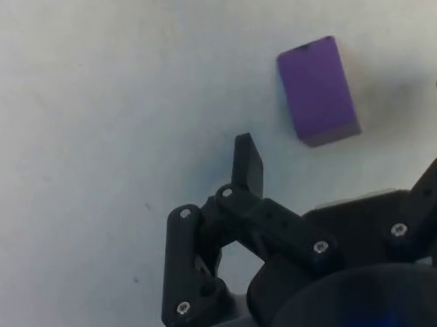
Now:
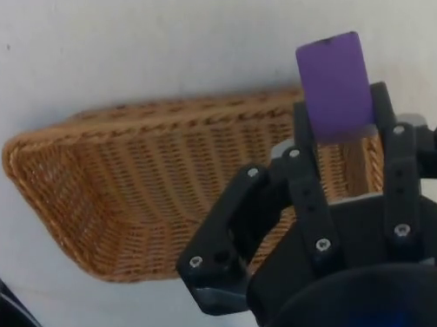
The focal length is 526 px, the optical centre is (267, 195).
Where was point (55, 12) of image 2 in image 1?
[58, 301]
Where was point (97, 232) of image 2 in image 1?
out of view
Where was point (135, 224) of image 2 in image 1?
out of view
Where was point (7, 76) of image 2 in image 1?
out of view
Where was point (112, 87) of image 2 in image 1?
out of view
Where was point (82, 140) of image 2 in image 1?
out of view
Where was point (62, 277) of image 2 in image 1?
out of view
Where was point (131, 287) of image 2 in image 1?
out of view
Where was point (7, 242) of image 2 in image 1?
out of view
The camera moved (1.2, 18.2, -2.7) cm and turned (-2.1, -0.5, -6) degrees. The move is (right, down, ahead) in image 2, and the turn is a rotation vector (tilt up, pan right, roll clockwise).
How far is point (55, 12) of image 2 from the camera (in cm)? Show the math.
In image 1: (58, 301)
Lens distortion: small
Without the rotation = (58, 301) rotated by (2.1, 0.5, 6) degrees = (56, 259)
Parallax in y = 259 - 12 = 247 px
Pixels from centre = 259 - 195 = 64 px
Depth = (focal length × move down - pixels from centre × move ahead) / parallax = (526 × 18.2 - 64 × (-2.7)) / 247 = (9573.2 - (-172.8)) / 247 = 9746 / 247 = 39.5 cm
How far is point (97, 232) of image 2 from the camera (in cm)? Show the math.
In image 1: out of view, so can't triangulate
Depth ≈ 51.4 cm
